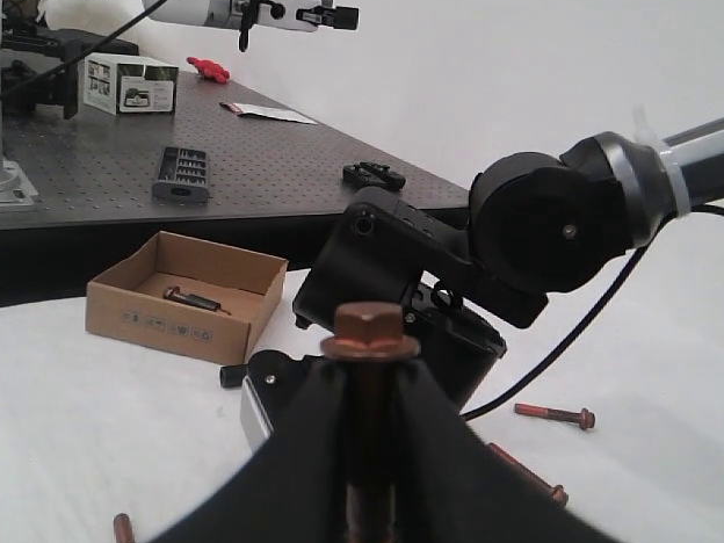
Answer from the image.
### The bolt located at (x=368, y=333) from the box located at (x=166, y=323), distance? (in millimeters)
426

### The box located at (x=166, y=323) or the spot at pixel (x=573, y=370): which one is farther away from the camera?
spot at pixel (x=573, y=370)

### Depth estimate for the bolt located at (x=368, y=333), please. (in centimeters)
11.1

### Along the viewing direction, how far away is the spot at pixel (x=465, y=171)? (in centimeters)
102.8

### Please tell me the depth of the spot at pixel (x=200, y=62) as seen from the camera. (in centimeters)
153.7

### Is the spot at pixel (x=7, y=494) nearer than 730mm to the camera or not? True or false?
True

